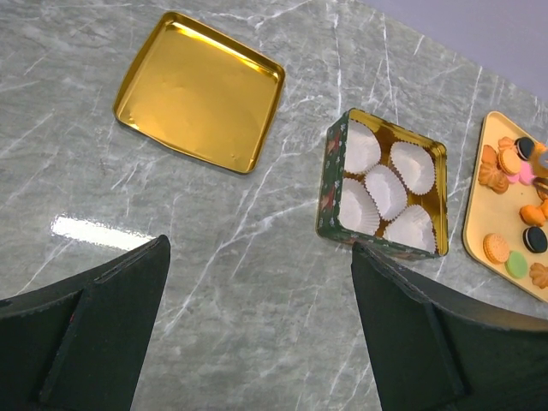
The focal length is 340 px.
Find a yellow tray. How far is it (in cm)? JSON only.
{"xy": [200, 93], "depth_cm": 42.4}
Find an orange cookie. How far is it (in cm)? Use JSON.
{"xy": [495, 246], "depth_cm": 52.8}
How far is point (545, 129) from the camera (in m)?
0.694
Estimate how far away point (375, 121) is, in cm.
45.9
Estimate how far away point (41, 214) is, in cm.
32.7
